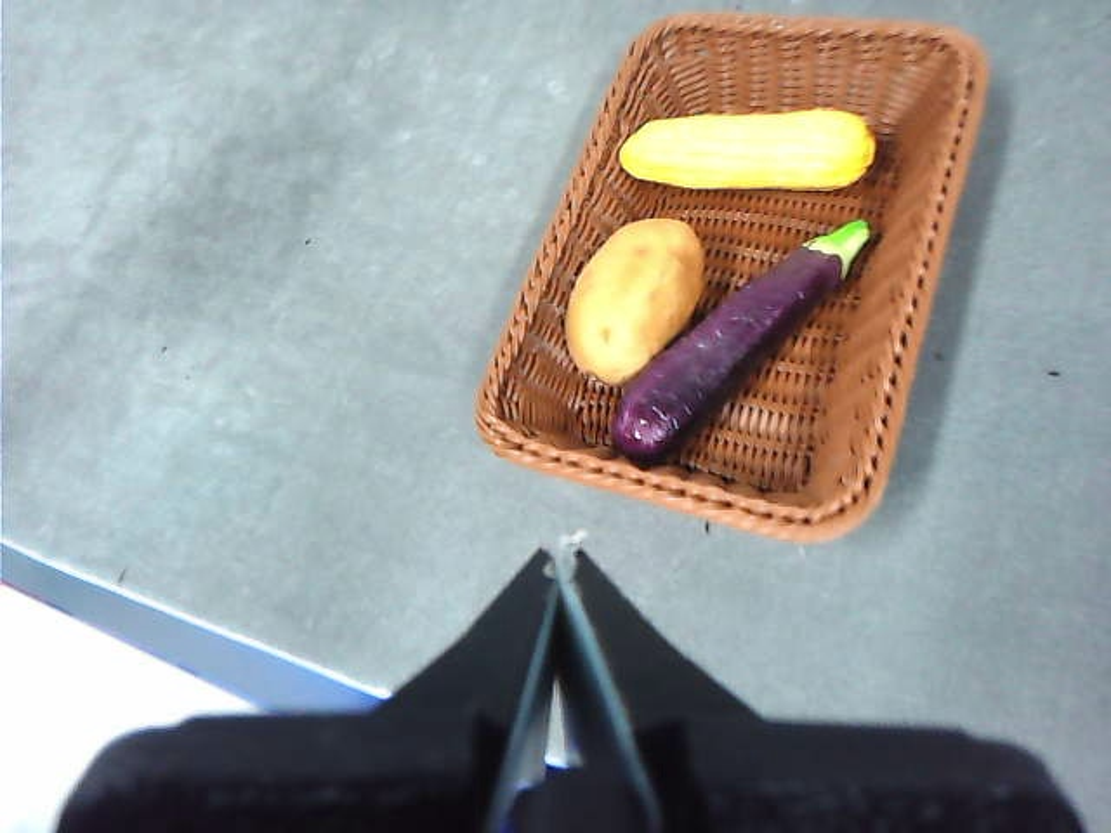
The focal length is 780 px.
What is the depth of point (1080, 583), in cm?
34.8
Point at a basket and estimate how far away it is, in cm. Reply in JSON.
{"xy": [903, 313], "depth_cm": 35.1}
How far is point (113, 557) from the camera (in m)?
0.476
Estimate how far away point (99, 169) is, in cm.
62.7
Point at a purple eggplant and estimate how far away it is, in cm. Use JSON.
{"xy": [729, 341], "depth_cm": 38.3}
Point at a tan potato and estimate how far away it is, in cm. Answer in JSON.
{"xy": [637, 295], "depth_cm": 38.3}
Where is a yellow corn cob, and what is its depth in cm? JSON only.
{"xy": [747, 151], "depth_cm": 41.8}
